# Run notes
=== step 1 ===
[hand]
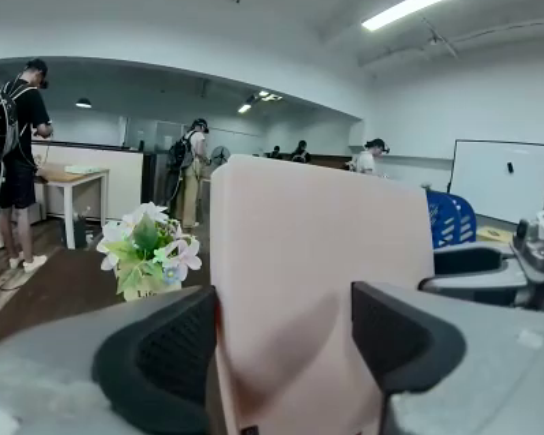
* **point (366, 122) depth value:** 10.5 ft
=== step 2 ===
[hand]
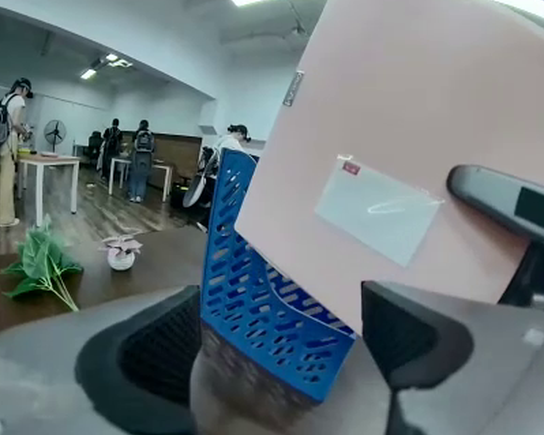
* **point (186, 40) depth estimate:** 7.3 ft
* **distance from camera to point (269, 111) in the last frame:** 9.4 ft
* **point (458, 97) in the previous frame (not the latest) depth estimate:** 5.9 ft
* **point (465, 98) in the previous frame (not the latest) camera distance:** 5.7 ft
